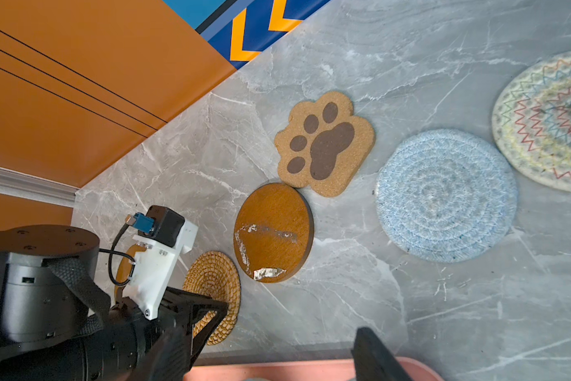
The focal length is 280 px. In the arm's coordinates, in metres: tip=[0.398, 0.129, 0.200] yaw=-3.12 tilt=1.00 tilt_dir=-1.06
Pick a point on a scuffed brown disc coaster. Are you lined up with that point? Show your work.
Scuffed brown disc coaster: pixel (275, 225)
Spot straight below the gripper: (400, 315)
Error right in the picture ~ -0.120 m
Error up in the picture ~ 0.087 m
Picture right, in the arm's axes = (cos(yaw), sin(yaw)) = (cos(-3.12), sin(-3.12)) = (-1.000, -0.022)
Picture up, in the arm's axes = (-sin(yaw), cos(yaw)) = (0.022, -1.000)
Move = error right * picture right + error up * picture up = -0.120 * (-1.000, -0.022) + 0.087 * (0.022, -1.000) = (0.122, -0.084) m
Goal = tip + move = (0.398, 0.129) + (0.122, -0.084) = (0.520, 0.045) m
Distance to move = sqrt(0.122**2 + (-0.084)**2) = 0.148 m
Lined up (within 0.02 m)? 0.148 >= 0.02, so no
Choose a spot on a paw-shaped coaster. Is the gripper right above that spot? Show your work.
Paw-shaped coaster: pixel (324, 143)
Spot straight below the gripper: (400, 315)
Error right in the picture ~ -0.052 m
Error up in the picture ~ 0.168 m
Picture right, in the arm's axes = (cos(yaw), sin(yaw)) = (cos(-3.12), sin(-3.12)) = (-1.000, -0.022)
Picture up, in the arm's axes = (-sin(yaw), cos(yaw)) = (0.022, -1.000)
Move = error right * picture right + error up * picture up = -0.052 * (-1.000, -0.022) + 0.168 * (0.022, -1.000) = (0.056, -0.167) m
Goal = tip + move = (0.398, 0.129) + (0.056, -0.167) = (0.454, -0.038) m
Distance to move = sqrt(0.056**2 + (-0.167)**2) = 0.176 m
Lined up (within 0.02 m)? 0.176 >= 0.02, so no
